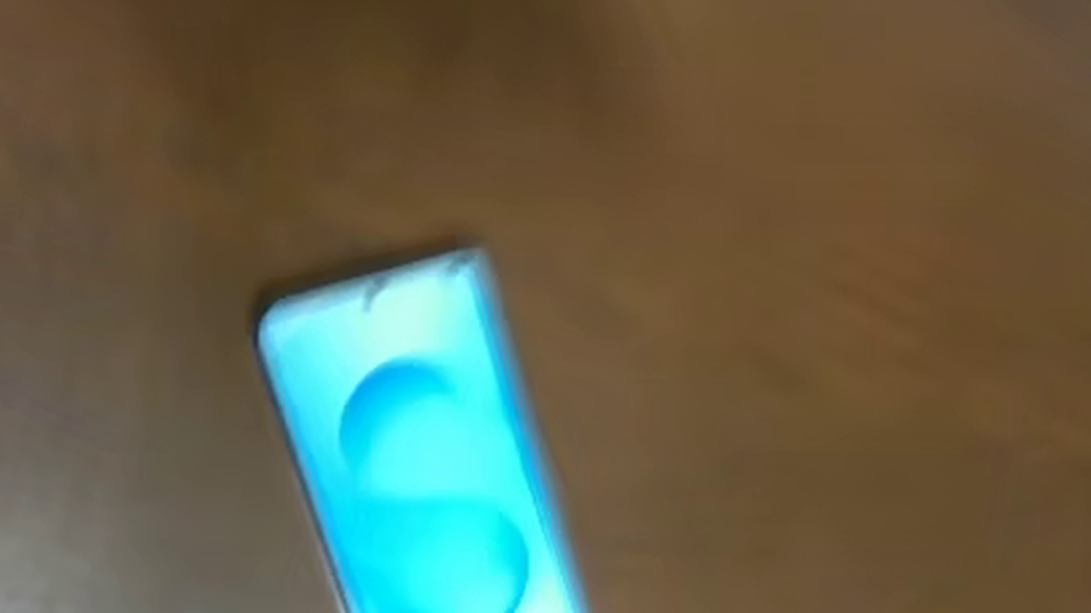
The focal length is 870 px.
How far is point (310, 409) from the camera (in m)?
0.253
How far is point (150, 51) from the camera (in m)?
0.234
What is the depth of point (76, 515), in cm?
23.2
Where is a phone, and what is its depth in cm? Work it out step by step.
Pixel: (388, 358)
Edges: (319, 532), (543, 460)
Apparent size = √((543 − 319)² + (532 − 460)²) = 235 px
True size ≈ 7.4 cm
Depth = focal length × true size / apparent size = 870 × 7.4 / 235 = 27.4 cm
